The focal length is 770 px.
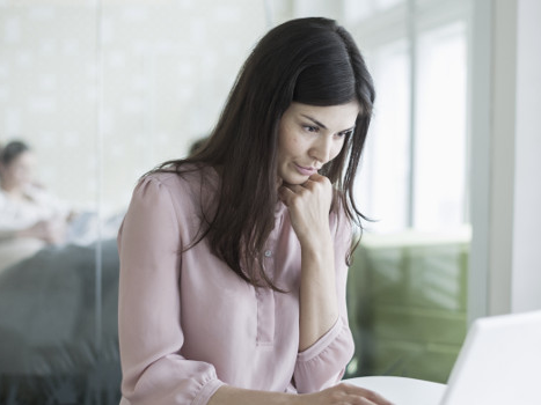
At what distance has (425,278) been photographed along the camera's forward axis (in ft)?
9.12

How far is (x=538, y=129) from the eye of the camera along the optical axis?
2.25 metres

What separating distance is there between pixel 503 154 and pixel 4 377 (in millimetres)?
1761

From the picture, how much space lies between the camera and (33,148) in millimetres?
2569

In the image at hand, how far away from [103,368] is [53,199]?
60 cm

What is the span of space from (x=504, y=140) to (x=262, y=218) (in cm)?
126

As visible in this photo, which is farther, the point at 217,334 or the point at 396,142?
the point at 396,142

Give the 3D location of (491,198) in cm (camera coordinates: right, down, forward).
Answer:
(69, -1, 239)

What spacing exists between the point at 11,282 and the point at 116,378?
48 cm

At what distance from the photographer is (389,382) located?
132 centimetres

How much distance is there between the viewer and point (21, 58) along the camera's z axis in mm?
2565

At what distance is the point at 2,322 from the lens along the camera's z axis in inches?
101

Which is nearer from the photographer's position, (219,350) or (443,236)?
(219,350)

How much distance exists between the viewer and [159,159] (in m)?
2.71

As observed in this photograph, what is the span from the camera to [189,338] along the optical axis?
1296mm

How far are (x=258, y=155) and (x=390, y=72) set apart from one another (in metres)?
1.65

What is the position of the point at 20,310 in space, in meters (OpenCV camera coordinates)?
(-0.84, 0.37, 2.57)

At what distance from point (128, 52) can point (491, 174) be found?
4.23 ft

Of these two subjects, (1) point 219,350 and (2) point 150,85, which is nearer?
(1) point 219,350

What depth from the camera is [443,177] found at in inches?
106

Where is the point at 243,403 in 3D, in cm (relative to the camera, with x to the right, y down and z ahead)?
(-4, 30, 113)
